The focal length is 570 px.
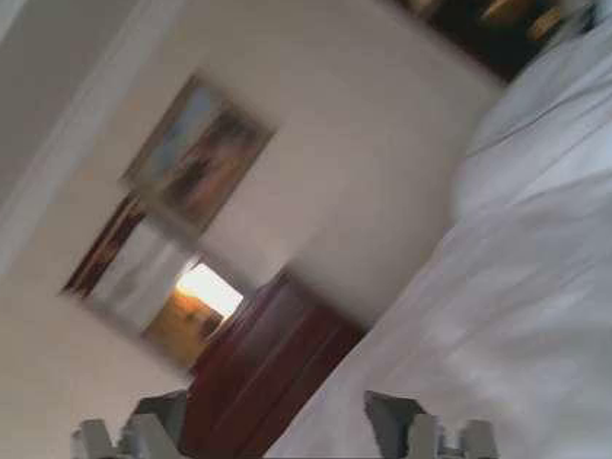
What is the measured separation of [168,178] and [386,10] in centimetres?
160.8

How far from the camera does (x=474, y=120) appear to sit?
3458 millimetres

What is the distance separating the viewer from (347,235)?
3.468 metres

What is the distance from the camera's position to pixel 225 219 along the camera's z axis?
11.342 ft

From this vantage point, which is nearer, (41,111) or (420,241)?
(41,111)

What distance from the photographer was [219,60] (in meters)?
3.474

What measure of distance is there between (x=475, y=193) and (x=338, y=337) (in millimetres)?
1773

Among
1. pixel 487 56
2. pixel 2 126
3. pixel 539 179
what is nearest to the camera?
pixel 539 179

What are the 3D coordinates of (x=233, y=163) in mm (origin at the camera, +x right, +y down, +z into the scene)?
(-438, -390, 3461)

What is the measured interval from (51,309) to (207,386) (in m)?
1.210

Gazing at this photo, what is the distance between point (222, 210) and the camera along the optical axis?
345.7 cm

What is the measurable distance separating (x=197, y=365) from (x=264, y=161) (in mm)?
1305

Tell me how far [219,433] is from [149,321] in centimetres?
85.2

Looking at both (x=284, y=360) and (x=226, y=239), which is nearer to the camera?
(x=284, y=360)

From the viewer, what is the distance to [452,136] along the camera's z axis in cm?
347.6

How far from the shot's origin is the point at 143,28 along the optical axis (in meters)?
3.447

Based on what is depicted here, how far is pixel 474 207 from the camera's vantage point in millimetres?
1384

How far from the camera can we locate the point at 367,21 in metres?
3.482

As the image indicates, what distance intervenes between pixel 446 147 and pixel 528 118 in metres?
2.441

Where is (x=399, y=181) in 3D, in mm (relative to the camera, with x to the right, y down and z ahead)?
(546, -276, 3474)

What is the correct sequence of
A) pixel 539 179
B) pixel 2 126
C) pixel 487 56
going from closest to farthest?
pixel 539 179 < pixel 2 126 < pixel 487 56

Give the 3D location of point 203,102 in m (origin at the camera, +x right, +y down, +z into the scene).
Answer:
(-0.622, -0.758, 3.466)

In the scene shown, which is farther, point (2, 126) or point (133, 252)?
point (133, 252)
